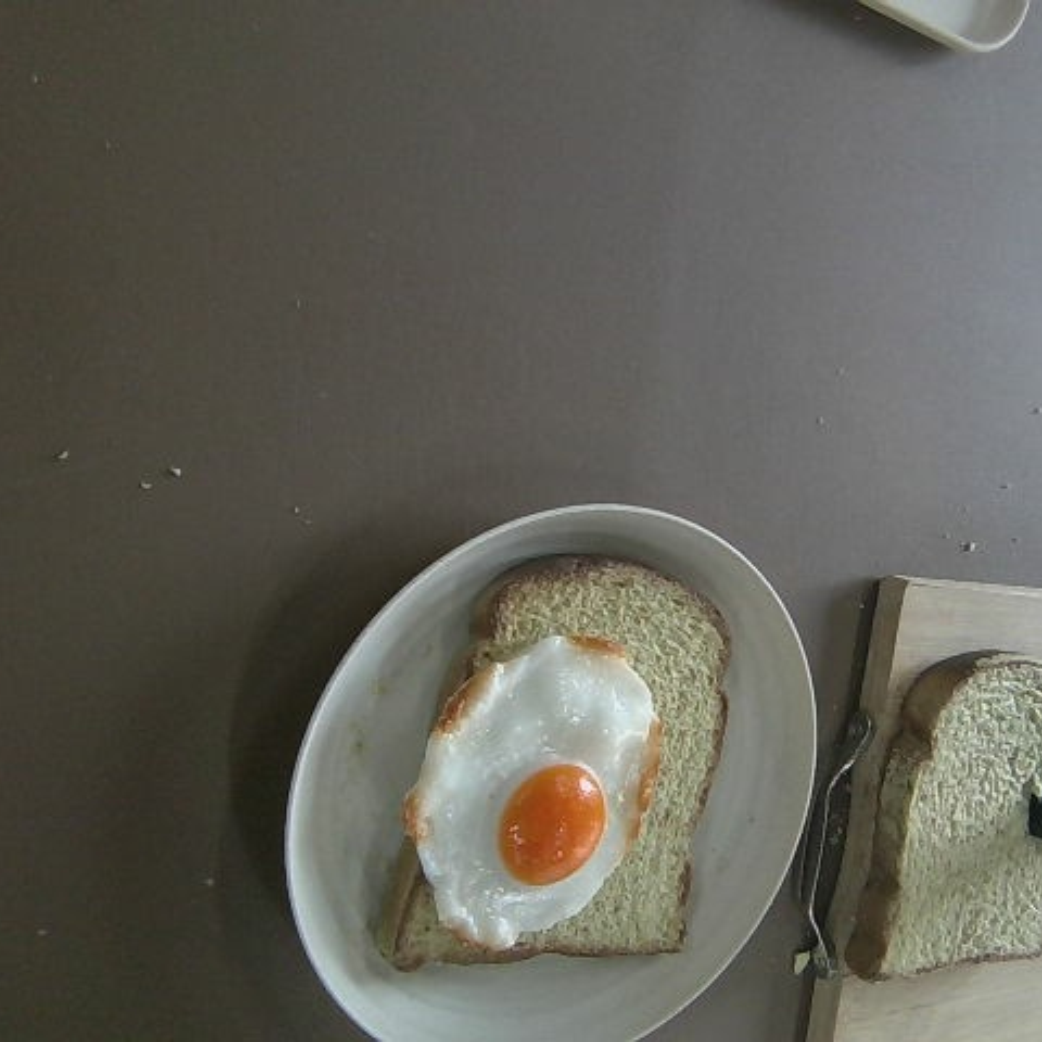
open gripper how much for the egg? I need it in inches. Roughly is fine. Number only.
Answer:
3
